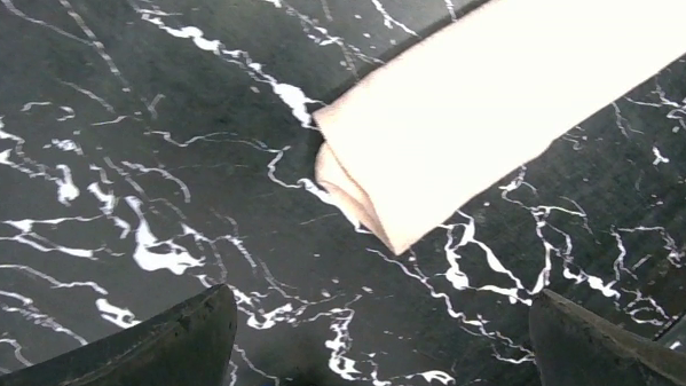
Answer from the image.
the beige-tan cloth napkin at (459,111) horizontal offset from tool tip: right: 0.042 m
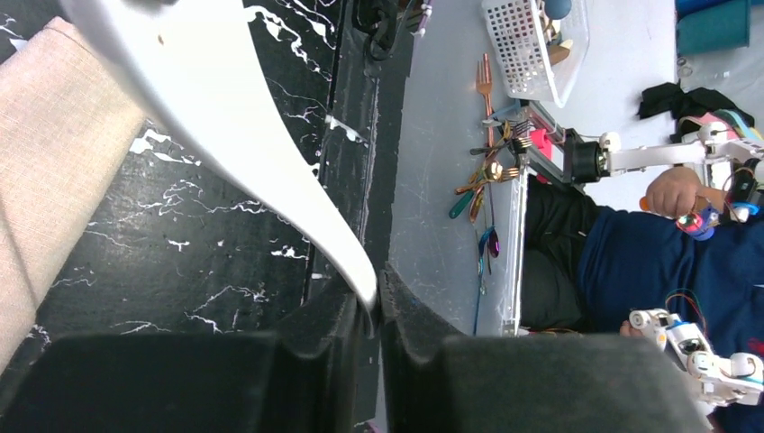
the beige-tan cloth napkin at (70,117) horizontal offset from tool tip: left: 0.184 m
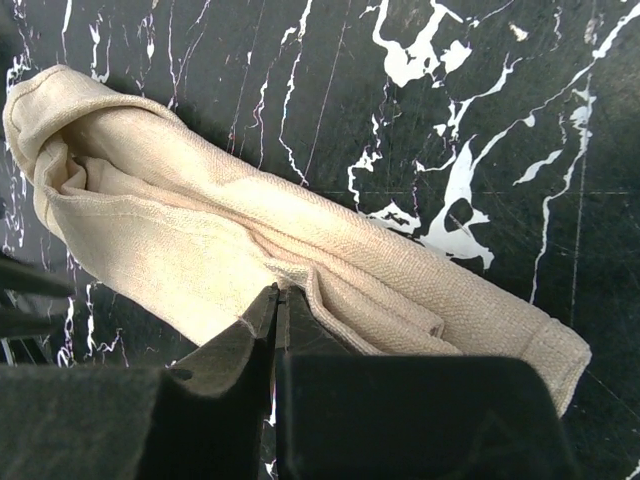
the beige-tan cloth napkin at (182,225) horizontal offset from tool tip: left: 0.038 m
